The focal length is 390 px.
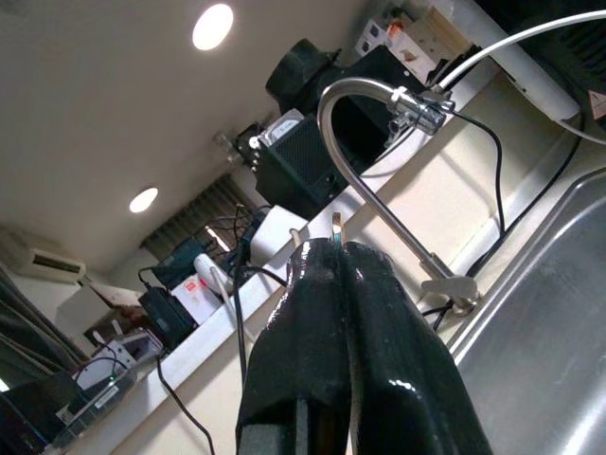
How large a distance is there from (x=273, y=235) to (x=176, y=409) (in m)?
0.261

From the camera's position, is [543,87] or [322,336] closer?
[322,336]

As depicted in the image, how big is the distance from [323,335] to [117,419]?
0.511 meters

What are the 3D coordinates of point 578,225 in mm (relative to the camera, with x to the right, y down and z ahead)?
(368, -5, 513)

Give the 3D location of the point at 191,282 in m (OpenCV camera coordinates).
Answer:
(-0.170, 0.079, 0.568)

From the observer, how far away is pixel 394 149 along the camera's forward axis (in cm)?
58.9

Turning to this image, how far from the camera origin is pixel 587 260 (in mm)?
510

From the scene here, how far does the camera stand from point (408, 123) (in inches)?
14.42

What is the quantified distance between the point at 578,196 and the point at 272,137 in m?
0.489

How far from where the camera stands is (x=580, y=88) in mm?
526

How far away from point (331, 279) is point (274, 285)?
45.7cm

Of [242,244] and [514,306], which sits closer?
[514,306]

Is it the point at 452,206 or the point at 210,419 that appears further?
the point at 452,206

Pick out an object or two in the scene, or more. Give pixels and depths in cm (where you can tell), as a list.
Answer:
- faucet (432, 116): 35.0 cm
- thin metal strip (336, 228)

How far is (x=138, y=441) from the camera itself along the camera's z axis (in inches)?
19.12

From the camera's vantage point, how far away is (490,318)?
0.490m

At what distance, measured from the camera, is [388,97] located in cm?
36.7

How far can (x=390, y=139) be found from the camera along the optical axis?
0.646 metres
